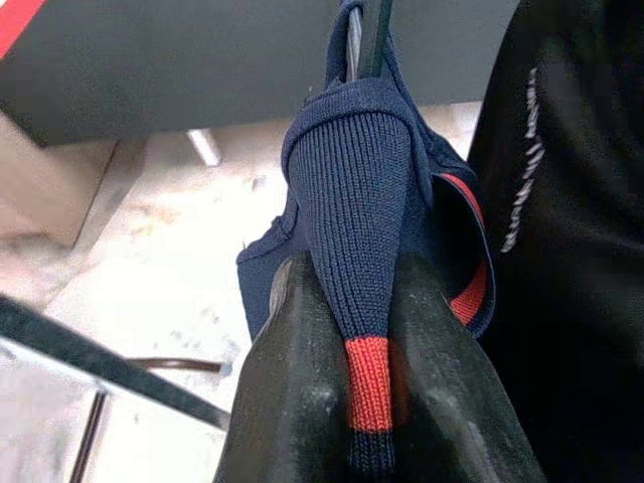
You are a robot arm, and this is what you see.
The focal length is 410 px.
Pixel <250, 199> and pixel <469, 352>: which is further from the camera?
For pixel <250, 199> versus pixel <469, 352>, the deeper object is pixel <250, 199>.

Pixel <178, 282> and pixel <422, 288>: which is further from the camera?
For pixel <178, 282> versus pixel <422, 288>, the deeper object is pixel <178, 282>.

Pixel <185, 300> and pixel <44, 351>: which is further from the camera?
For pixel <185, 300> versus pixel <44, 351>, the deeper object is pixel <185, 300>.

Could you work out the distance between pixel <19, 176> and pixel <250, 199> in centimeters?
Pixel <250, 199> lies at a distance from pixel <19, 176> of about 52.6 centimetres.

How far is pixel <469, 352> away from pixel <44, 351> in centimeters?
The distance of pixel <469, 352> from pixel <44, 351> is about 26.1 centimetres.

